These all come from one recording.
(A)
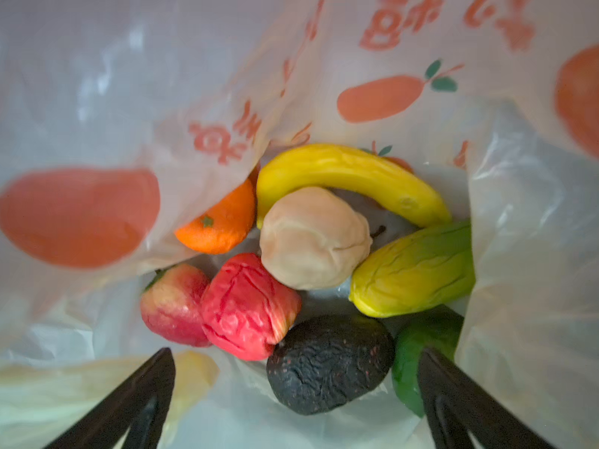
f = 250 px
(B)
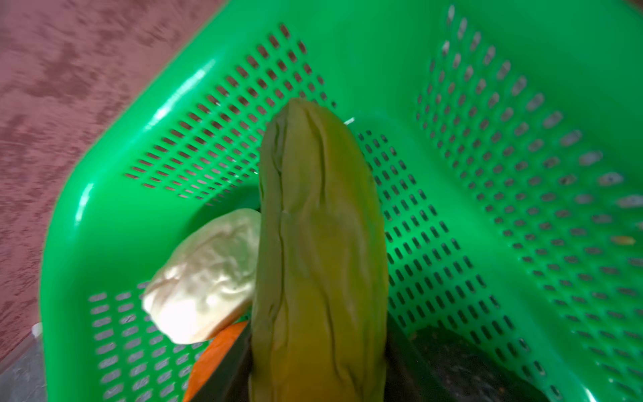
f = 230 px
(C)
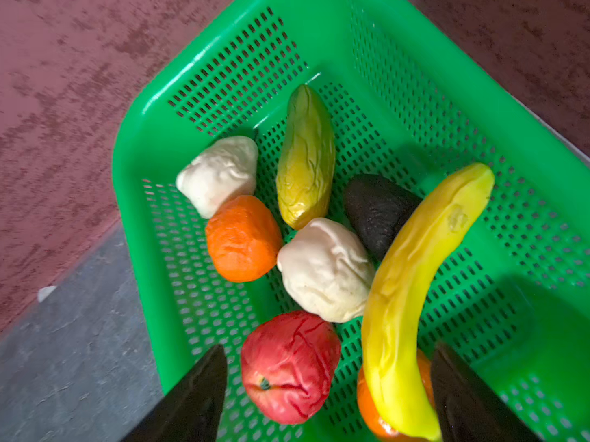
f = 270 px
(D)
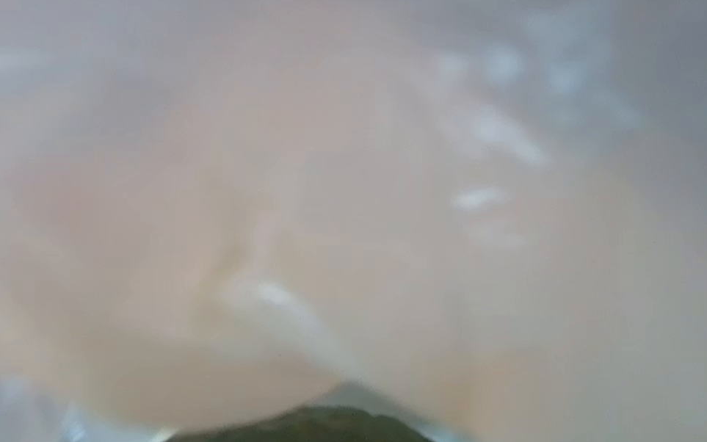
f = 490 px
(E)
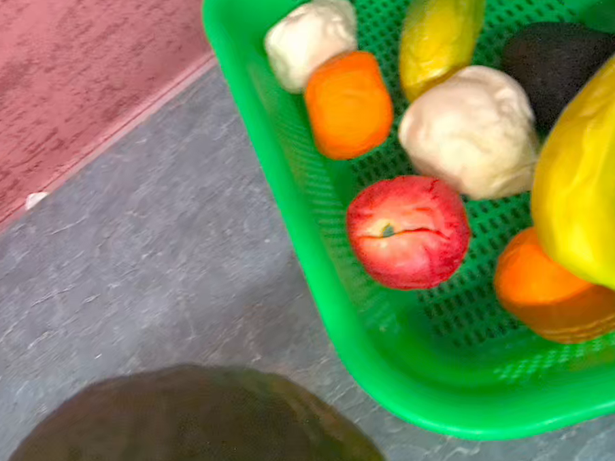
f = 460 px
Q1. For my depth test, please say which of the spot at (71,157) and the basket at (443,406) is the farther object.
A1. the spot at (71,157)

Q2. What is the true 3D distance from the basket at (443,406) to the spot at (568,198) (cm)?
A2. approximately 11.3 centimetres

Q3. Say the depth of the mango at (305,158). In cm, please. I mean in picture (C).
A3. approximately 22.7 centimetres

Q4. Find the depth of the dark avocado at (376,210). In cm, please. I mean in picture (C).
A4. approximately 19.4 centimetres

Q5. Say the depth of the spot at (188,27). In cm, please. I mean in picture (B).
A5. approximately 14.1 centimetres

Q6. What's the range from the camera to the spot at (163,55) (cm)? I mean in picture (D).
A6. approximately 16.2 centimetres

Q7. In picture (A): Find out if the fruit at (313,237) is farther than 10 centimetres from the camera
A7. yes

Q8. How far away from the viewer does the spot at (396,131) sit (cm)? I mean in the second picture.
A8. approximately 16.2 centimetres

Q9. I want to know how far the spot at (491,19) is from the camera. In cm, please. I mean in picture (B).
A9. approximately 7.4 centimetres

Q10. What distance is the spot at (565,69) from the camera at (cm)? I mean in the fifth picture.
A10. approximately 32.1 centimetres

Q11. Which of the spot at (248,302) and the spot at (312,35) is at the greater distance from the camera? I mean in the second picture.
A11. the spot at (248,302)

